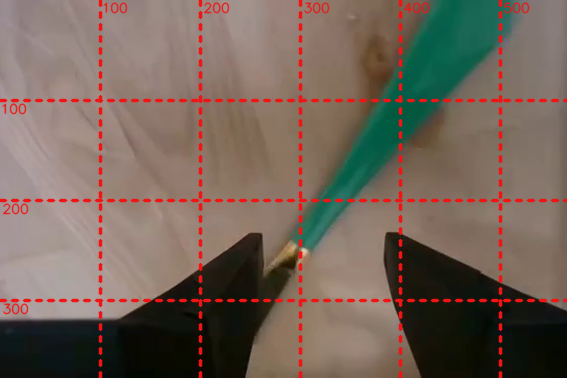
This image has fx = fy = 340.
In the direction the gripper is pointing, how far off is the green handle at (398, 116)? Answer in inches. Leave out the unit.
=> 0.7
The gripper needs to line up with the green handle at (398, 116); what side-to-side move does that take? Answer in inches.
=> right: 0.9
